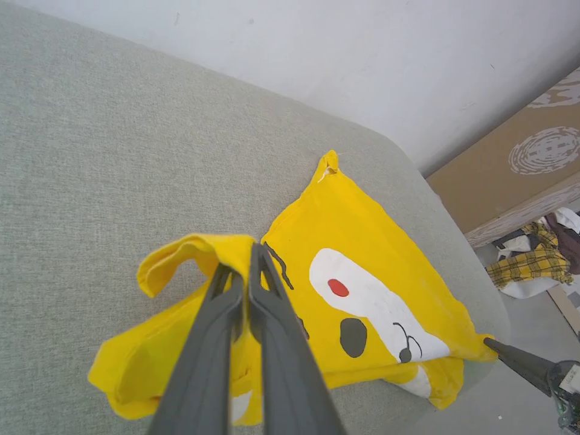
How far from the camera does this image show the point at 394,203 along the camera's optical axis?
19.12 inches

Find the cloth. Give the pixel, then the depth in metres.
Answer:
[354, 229], 0.364 metres

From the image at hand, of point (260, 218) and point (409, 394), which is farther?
point (409, 394)

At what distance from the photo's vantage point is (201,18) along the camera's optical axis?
1.623 feet

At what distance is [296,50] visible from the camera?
2.009ft

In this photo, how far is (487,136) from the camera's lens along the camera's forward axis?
1.04 m

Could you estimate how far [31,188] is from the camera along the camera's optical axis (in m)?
0.18

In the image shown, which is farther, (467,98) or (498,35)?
(467,98)

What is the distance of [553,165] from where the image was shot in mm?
904

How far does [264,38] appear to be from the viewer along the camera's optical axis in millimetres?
566

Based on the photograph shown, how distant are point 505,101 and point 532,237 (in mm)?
634

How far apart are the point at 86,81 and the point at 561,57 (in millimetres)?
1226

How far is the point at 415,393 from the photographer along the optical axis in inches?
12.43

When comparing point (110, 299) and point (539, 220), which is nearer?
point (110, 299)

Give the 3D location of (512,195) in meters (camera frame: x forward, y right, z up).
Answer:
(0.980, 0.680, 0.069)

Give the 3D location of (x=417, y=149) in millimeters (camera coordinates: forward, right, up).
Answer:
(1095, 446, 240)

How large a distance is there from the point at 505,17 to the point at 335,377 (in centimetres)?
89.4

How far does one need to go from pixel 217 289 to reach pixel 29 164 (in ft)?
0.66

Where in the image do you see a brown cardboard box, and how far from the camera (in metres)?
(536,157), 0.935 metres
